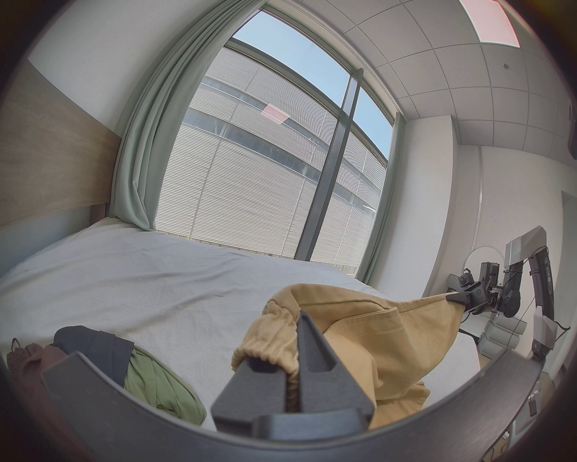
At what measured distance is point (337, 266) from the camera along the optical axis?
5.849 feet

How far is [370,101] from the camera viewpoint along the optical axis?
67.84 inches

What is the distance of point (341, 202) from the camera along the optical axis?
5.393 feet

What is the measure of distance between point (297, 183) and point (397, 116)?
2.254m

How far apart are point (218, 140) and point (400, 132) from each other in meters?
2.600

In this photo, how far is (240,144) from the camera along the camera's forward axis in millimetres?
1069

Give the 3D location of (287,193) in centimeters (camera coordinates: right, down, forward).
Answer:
(-0.6, -34.1, 138.2)

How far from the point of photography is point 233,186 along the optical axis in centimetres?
111.0

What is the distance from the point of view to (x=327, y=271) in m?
1.320

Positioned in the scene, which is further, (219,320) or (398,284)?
(398,284)

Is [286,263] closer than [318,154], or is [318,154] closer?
[286,263]

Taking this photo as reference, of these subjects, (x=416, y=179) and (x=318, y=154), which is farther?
(x=416, y=179)

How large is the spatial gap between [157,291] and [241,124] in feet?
3.968

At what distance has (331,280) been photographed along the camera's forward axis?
42.44 inches

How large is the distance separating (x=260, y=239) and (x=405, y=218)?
1.831m

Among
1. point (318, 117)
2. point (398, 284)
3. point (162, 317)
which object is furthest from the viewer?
point (398, 284)

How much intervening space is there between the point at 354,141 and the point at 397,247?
1.423 m

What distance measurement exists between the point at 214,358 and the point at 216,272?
1.408 ft

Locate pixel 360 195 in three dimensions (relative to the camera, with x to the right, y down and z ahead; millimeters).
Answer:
(895, -442, 1796)

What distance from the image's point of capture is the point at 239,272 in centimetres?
73.3

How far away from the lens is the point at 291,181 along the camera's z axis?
4.525ft

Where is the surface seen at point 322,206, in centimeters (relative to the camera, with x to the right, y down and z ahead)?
(33.0, -23.3, 144.9)

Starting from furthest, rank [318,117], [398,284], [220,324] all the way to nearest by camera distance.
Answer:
[398,284]
[318,117]
[220,324]
